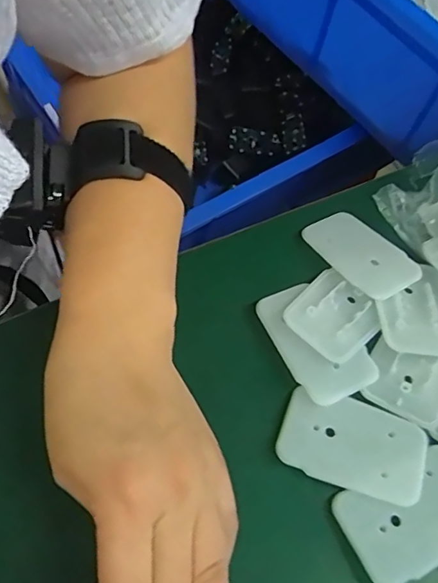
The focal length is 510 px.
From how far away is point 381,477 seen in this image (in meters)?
0.239

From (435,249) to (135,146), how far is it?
0.580 feet

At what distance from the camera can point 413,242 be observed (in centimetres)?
31.0

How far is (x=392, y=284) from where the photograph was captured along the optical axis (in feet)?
0.944

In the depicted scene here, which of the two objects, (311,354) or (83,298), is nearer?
(83,298)

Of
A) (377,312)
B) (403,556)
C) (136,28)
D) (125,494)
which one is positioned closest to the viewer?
(125,494)

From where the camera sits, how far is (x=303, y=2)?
51.8cm

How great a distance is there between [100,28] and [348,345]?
0.199 meters

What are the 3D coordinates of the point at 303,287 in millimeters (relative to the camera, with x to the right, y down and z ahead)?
(48, -2, 292)

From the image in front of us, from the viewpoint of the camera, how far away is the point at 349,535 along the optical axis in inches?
9.01

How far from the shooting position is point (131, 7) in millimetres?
238

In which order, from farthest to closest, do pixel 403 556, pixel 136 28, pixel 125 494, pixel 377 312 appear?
pixel 377 312 > pixel 136 28 > pixel 403 556 > pixel 125 494

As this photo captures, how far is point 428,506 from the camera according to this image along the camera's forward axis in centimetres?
23.3

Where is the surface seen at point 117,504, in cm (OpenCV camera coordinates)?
(-3.6, 7.6, 18.3)

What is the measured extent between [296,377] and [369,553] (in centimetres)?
8.4

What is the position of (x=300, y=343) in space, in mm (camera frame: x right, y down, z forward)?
(43, 27, 269)

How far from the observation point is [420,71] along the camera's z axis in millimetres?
437

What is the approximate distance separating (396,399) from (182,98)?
205 mm

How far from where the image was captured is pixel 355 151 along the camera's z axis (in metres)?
0.540

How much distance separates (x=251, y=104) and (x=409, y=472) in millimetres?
546

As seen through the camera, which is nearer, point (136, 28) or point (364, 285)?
point (136, 28)

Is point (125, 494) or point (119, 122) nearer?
point (125, 494)

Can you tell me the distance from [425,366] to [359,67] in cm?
34.5
